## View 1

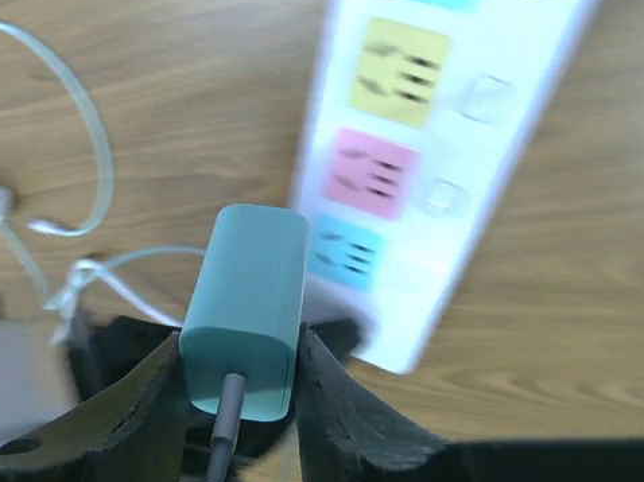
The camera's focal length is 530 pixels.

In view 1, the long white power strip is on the right.
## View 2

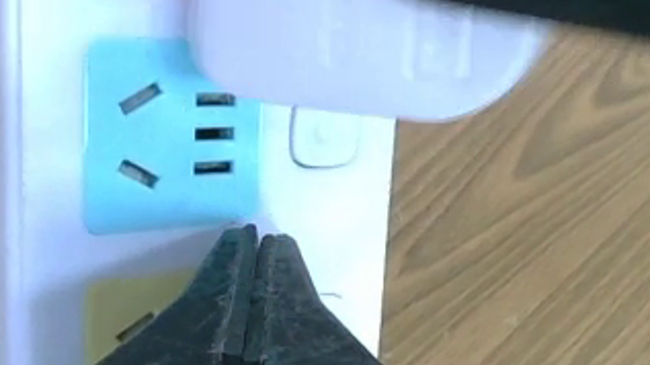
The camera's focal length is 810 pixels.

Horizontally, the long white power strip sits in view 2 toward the left.
